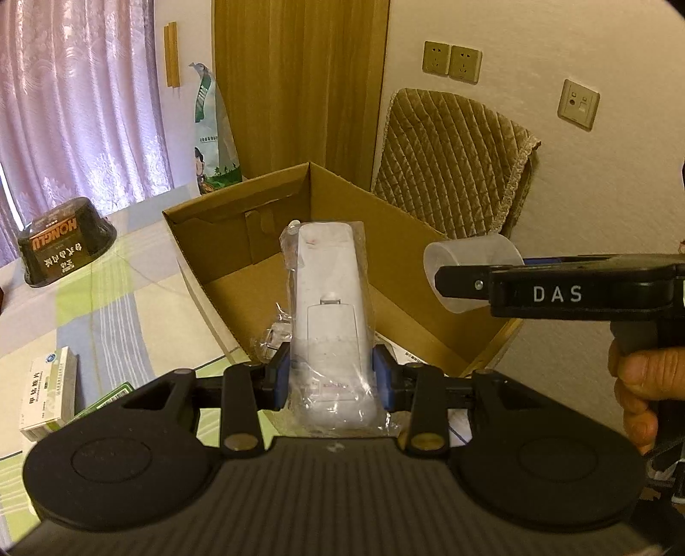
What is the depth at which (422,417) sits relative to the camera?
0.070 meters

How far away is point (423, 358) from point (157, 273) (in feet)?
1.278

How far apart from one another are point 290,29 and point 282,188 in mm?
469

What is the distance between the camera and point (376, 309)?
398 millimetres

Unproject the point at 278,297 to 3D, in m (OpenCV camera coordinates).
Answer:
(-0.074, 0.031, 0.409)

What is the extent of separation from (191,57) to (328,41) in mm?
353

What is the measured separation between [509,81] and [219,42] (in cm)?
63.1

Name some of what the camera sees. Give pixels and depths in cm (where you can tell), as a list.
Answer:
- white medicine box (49, 394)
- checked tablecloth (111, 316): 36.0 cm
- open cardboard box (240, 239): 41.2 cm
- cup (467, 260)
- dark bowl-shaped package (64, 243): 39.1 cm
- clear plastic bag (330, 307)

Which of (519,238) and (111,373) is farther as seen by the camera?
(519,238)

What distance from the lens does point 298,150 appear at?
2.615ft

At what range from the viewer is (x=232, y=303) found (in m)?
0.394

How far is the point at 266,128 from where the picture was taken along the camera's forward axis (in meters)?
0.699

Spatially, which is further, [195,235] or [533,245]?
[533,245]

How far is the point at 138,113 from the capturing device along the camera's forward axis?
3.466 ft

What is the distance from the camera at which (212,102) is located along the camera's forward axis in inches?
16.15

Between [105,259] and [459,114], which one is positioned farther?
[459,114]

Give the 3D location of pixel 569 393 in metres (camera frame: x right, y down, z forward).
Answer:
(0.677, 0.349, 0.695)

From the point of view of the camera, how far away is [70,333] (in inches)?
12.85
